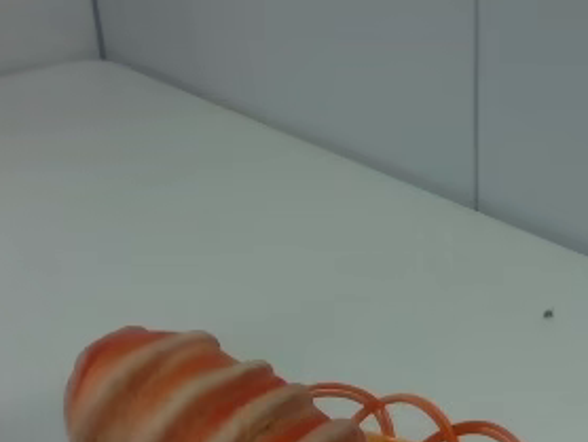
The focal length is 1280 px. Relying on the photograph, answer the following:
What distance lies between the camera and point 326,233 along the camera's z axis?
2.185 ft

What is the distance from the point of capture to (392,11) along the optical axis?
2.317ft

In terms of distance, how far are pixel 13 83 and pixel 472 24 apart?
1.420 ft

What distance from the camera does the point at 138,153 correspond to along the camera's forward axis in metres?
0.81

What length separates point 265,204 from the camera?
0.71 m

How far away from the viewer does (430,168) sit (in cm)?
71.7

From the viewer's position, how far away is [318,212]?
695 millimetres

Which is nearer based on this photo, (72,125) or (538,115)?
(538,115)

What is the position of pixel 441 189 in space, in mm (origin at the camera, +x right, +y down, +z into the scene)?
(82, -18, 712)

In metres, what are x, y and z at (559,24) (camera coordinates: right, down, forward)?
(0.123, -0.091, 0.603)

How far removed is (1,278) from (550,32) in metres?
0.29

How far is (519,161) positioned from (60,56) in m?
0.48

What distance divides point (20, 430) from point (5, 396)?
30 mm

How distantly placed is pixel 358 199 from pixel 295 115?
0.13m

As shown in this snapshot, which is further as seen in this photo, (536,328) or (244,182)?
(244,182)

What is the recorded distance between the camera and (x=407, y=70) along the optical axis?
708 mm

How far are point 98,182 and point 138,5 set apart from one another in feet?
0.76

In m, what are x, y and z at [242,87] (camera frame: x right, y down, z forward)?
(-0.034, -0.088, 0.862)

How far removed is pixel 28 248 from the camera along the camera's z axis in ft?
2.21

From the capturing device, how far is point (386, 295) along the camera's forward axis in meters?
0.59
